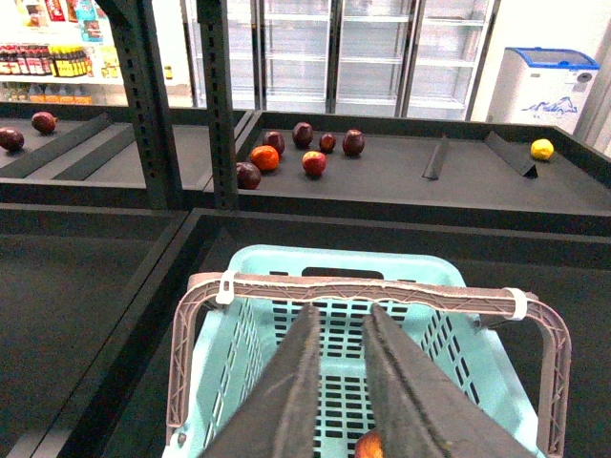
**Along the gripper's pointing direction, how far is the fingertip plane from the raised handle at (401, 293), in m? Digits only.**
0.128

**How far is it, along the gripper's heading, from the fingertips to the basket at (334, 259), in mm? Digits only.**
323

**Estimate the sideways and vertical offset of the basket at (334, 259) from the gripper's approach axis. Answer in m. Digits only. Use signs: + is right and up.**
[0.029, -0.199]

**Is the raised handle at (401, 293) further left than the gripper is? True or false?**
false

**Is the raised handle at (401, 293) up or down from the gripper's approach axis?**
down

